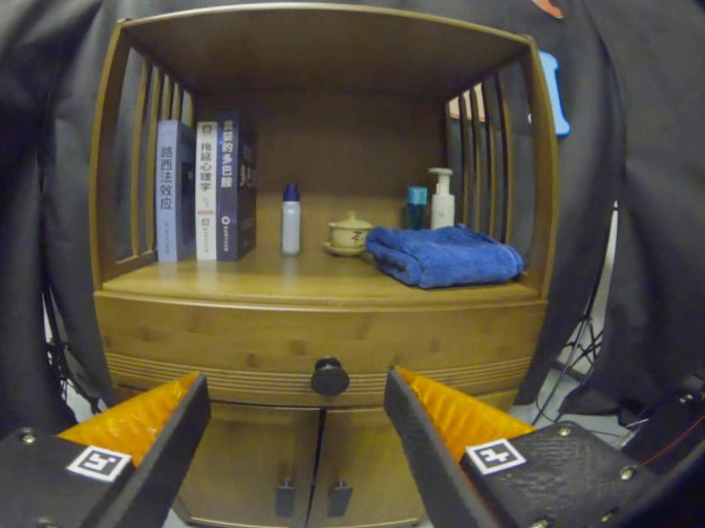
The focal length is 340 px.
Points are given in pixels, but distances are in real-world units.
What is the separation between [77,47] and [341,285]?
0.891 meters

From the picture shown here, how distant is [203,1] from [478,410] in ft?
3.365

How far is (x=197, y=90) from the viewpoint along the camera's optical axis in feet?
1.861

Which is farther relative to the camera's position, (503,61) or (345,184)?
(345,184)

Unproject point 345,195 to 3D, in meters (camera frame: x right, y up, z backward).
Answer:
(-0.012, 0.161, -0.691)

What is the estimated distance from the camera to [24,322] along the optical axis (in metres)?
0.481

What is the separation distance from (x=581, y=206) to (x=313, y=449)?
0.966m

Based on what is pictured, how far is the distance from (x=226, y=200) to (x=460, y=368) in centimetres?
43.4

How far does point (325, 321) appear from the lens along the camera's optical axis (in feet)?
1.134

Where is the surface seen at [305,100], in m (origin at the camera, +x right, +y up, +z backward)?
(-0.086, 0.393, -0.638)

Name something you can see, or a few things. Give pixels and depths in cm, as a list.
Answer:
- countertop [249,281]: 40.9 cm
- small bottle [291,219]: 59.7 cm
- pump bottle [441,196]: 62.9 cm
- folded blue towel [444,256]: 40.9 cm
- closed drawer [319,337]: 34.8 cm
- lidded cup [350,234]: 59.2 cm

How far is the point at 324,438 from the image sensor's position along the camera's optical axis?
1.244 feet

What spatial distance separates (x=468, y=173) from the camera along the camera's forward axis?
24.20 inches

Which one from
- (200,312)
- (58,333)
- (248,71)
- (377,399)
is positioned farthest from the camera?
(58,333)

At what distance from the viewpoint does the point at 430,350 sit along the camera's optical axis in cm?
37.1

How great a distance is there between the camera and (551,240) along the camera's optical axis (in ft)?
1.256

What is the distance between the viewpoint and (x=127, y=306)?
0.312m

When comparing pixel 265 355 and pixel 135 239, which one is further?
pixel 135 239
